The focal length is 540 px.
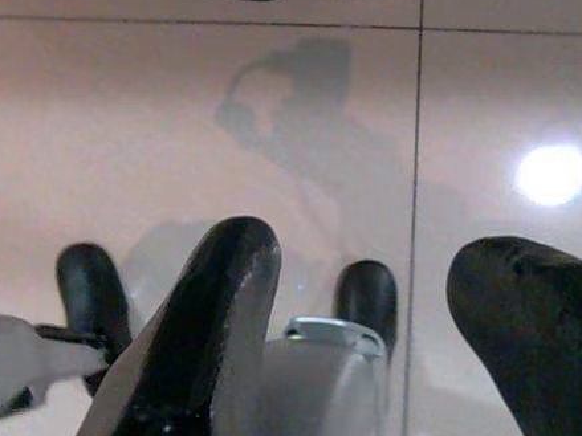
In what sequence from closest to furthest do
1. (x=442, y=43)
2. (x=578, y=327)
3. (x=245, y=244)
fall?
1. (x=578, y=327)
2. (x=245, y=244)
3. (x=442, y=43)

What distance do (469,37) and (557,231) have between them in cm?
24.6

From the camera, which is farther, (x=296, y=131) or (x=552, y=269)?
(x=296, y=131)

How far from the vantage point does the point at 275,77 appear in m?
0.637

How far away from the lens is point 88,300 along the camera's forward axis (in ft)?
2.067

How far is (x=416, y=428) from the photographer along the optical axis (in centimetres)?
61.2

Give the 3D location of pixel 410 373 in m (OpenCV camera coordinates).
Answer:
(0.140, 0.182, 0.615)

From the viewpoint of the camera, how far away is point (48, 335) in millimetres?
522

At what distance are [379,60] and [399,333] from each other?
319 millimetres

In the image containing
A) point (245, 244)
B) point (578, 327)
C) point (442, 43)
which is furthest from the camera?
point (442, 43)

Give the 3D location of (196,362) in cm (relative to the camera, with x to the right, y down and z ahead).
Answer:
(-1.0, 1.6, 6.1)

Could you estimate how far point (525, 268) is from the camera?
0.243 ft

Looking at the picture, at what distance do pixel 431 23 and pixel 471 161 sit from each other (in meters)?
0.167

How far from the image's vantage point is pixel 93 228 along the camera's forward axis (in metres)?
0.666

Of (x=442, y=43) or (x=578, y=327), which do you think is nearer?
(x=578, y=327)

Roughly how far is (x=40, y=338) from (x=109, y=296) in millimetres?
146

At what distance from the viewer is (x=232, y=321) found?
0.069 m

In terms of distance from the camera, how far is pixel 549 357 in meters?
0.067

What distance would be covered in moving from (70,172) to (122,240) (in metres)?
0.104

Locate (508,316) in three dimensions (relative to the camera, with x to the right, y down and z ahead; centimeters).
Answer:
(3.3, 1.5, 7.8)

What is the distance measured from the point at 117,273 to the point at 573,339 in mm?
647

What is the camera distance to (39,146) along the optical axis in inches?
26.59
